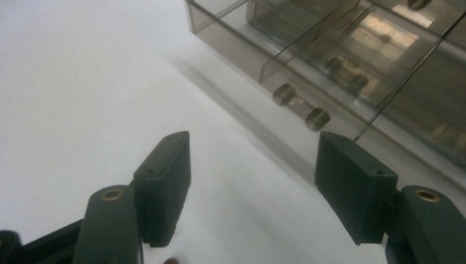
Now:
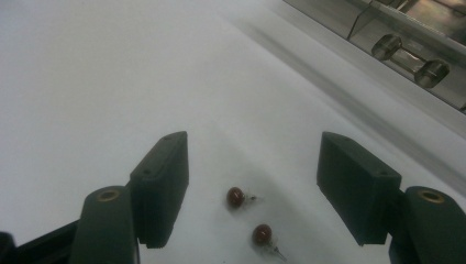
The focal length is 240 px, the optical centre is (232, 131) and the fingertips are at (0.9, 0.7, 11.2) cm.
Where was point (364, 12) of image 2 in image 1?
[267, 64]
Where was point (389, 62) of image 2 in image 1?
[286, 107]
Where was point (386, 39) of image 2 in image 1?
[283, 88]
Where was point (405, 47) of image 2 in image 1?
[298, 96]
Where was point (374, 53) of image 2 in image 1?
[274, 99]
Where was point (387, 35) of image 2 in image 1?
[284, 85]
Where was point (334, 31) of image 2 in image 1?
[251, 76]
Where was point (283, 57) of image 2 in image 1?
[212, 95]
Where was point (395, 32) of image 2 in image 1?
[291, 83]
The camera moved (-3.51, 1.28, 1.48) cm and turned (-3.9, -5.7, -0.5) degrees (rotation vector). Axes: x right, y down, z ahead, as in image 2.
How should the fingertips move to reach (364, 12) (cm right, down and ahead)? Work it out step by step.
In image 1: (267, 64)
Lens distortion: small
Without the rotation = (267, 64) rotated by (3.9, 5.7, 0.5) degrees = (294, 45)
Parallax in x = 294 − 364 = -70 px
Pixels from centre = 294 − 232 = 62 px
Depth = (focal length × move right − pixels from centre × move ahead) ÷ parallax = (240 × (-3.51) − 62 × 1.48) ÷ (-70) = (-842.4 − 91.76) ÷ (-70) = -934.16 ÷ (-70) = 13.3 cm
Right of the camera = (x − centre x) × depth ÷ focal length = (364 − 232) × 13.3 ÷ 240 = 7.3 cm
Down from the camera = (y − centre y) × depth ÷ focal length = (12 − 131) × 13.3 ÷ 240 = -6.6 cm
From the fingertips = (right, down, depth) − fingertips = (7.3, -6.6, 13.3) − (0.9, 0.7, 11.2) = (6.4, -7.3, 2.1) cm
Between the fingers? no
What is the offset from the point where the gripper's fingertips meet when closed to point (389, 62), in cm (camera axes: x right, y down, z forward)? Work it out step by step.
In image 1: (286, 107)
Lens distortion: small
Without the rotation = (286, 107) rotated by (3.9, 5.7, 0.5) degrees = (313, 90)
Parallax in x = 313 − 389 = -76 px
Pixels from centre = 313 − 232 = 81 px
Depth = (focal length × move right − pixels from centre × move ahead) ÷ parallax = (240 × (-3.51) − 81 × 1.48) ÷ (-76) = (-842.4 − 119.88) ÷ (-76) = -962.28 ÷ (-76) = 12.7 cm
Right of the camera = (x − centre x) × depth ÷ focal length = (389 − 232) × 12.7 ÷ 240 = 8.3 cm
Down from the camera = (y − centre y) × depth ÷ focal length = (62 − 131) × 12.7 ÷ 240 = -3.7 cm
From the fingertips = (right, down, depth) − fingertips = (8.3, -3.7, 12.7) − (0.9, 0.7, 11.2) = (7.4, -4.4, 1.5) cm
Between the fingers? no
